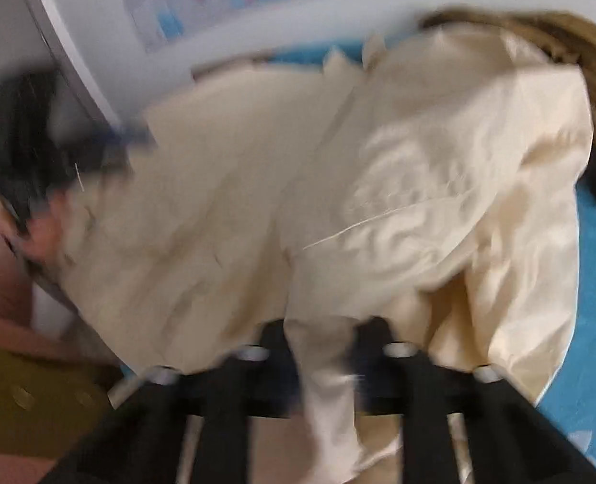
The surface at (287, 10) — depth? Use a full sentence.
The distance from the camera to the surface at (287, 10) is 387 millimetres.
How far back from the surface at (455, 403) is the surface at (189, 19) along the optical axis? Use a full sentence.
The depth of the surface at (189, 19) exceeds that of the surface at (455, 403) by 434 millimetres.
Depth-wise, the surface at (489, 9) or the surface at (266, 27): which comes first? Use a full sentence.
Of the surface at (489, 9) and the surface at (266, 27), the lower depth value goes to the surface at (489, 9).
